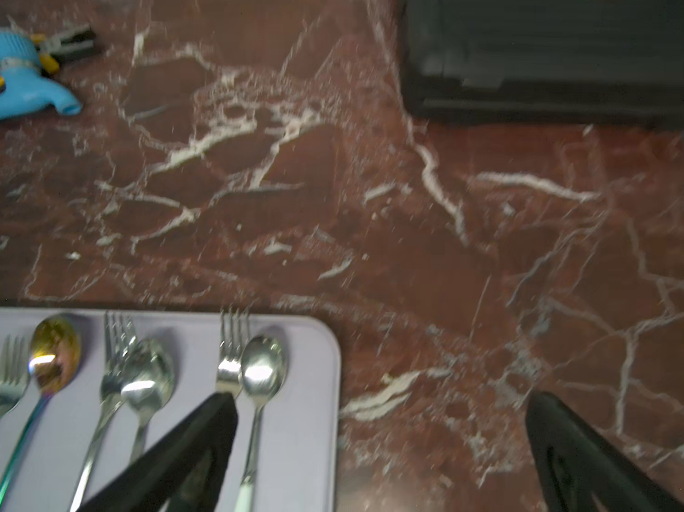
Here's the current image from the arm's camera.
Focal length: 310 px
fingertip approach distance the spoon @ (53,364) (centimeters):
10.6
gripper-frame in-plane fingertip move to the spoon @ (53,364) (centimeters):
left 25.3; down 10.4
